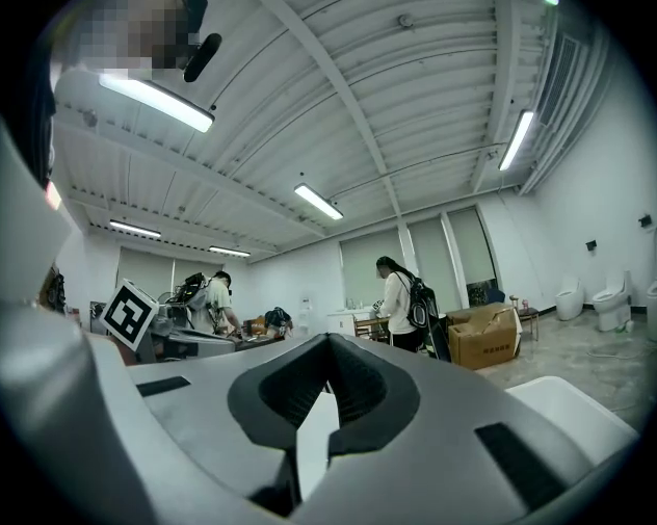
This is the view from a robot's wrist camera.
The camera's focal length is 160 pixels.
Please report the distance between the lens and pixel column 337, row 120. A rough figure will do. 5 feet.
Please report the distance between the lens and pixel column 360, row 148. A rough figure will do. 6 feet.
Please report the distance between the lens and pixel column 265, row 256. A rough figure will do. 18 feet.
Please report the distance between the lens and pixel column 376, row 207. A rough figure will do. 11 feet.
